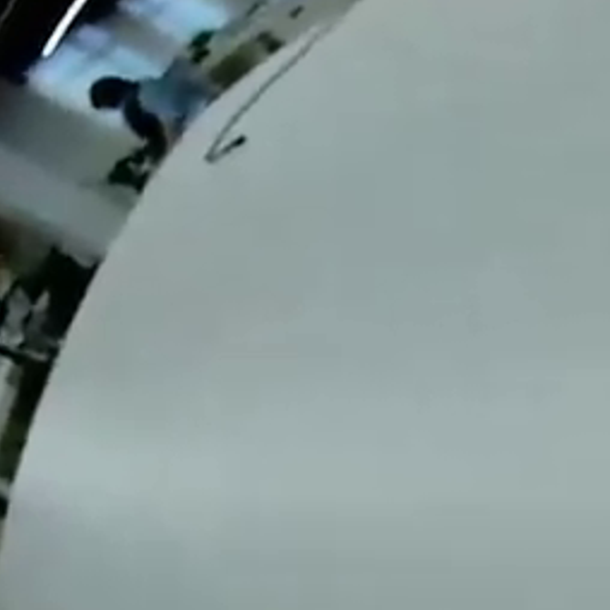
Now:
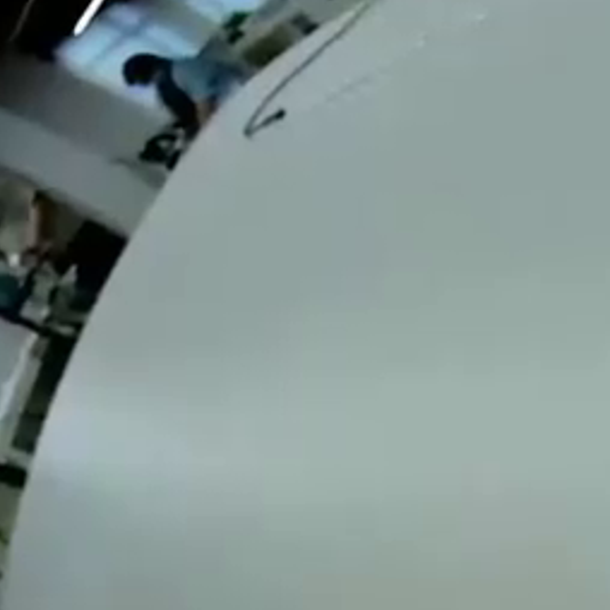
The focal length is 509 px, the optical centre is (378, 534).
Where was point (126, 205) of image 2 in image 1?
[95, 229]
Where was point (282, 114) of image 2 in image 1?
[242, 140]
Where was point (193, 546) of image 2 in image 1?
[170, 559]
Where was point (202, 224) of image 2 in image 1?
[171, 247]
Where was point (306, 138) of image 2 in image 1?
[268, 158]
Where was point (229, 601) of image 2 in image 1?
[205, 609]
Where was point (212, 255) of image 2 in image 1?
[180, 277]
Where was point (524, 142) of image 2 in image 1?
[471, 155]
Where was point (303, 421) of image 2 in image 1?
[269, 433]
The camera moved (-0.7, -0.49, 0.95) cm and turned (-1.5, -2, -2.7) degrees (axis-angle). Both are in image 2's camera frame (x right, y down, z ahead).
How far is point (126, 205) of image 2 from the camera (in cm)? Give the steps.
Match in image 1: (95, 229)
Lens distortion: too large to triangulate
Depth ~ 251.7 cm
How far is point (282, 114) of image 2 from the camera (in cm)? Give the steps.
Match in image 1: (242, 140)
Lens distortion: too large to triangulate
Depth ~ 42.0 cm
